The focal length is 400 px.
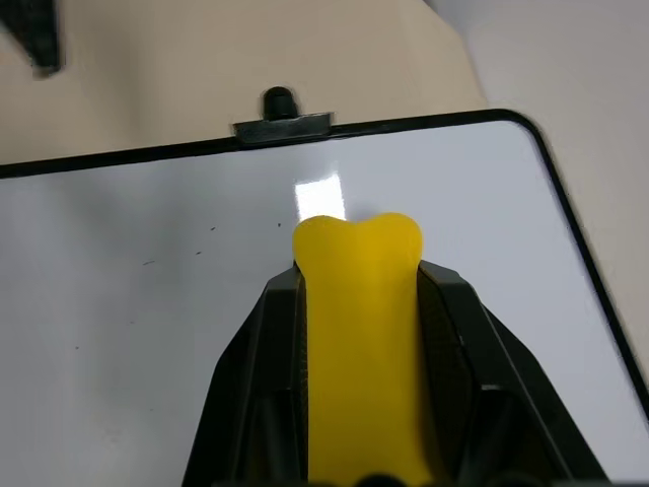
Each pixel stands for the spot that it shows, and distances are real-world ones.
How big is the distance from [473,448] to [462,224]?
6.8 centimetres

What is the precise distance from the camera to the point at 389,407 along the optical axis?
81mm

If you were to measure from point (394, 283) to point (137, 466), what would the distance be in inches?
3.03

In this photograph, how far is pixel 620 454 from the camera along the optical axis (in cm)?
10.0

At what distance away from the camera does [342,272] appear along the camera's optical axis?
9.4 cm

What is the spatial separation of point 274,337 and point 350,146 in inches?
2.88

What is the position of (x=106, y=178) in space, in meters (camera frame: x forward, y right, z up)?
(0.115, -0.062, 0.019)

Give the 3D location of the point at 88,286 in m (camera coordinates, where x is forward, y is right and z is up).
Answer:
(0.110, -0.064, -0.012)

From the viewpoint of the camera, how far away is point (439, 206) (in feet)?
0.393

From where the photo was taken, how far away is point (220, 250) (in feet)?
0.380

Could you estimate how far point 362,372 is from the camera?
0.084 metres

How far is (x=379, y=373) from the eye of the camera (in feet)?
0.276

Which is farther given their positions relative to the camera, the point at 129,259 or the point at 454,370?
the point at 129,259

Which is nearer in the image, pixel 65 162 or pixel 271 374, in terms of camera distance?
pixel 271 374

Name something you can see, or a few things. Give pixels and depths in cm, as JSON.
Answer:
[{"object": "yellow eraser", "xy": [357, 335], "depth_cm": 8.8}]

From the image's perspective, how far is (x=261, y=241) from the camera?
11.7cm

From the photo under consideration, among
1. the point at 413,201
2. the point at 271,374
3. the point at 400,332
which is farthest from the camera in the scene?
the point at 413,201

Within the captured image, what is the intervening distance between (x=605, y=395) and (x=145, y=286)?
12.7 cm
